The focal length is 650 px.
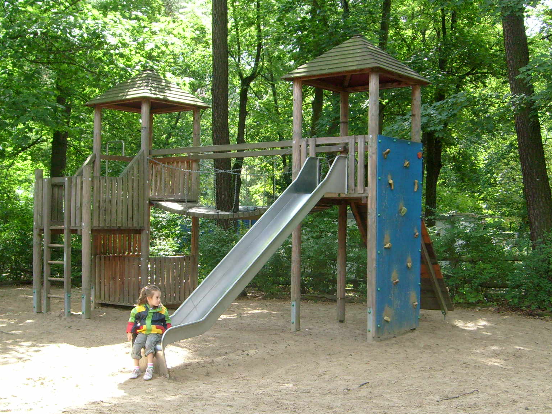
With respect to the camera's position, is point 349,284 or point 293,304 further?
point 349,284

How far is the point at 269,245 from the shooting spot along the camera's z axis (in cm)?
799

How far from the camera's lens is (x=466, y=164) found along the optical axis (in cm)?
2171

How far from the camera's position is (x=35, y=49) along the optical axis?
48.0ft

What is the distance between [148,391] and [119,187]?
5.73 meters

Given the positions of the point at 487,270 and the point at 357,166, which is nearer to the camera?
the point at 357,166

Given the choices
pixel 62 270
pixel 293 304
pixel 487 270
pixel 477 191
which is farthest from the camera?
pixel 477 191

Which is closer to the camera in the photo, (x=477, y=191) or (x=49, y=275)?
(x=49, y=275)

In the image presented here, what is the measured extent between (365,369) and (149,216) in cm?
566

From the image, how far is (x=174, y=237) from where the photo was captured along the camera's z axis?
21.2m

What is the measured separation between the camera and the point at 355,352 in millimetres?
8643

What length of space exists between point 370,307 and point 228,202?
725cm

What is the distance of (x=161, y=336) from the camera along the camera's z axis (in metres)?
6.92

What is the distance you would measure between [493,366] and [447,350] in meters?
1.03

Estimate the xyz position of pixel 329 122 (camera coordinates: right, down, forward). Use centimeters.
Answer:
(135, -212, 1647)

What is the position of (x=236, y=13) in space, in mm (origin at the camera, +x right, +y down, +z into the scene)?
(-1527, -7413, 25334)

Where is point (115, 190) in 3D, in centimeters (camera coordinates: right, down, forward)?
(-281, -29, 1142)

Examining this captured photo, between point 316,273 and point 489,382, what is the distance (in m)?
8.07

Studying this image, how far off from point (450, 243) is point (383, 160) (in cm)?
531

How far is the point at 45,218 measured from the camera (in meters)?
11.7

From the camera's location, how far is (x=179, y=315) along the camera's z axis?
25.4 ft

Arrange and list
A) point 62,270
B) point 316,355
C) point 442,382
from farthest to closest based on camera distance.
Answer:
point 62,270 → point 316,355 → point 442,382

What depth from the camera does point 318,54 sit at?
17072 mm
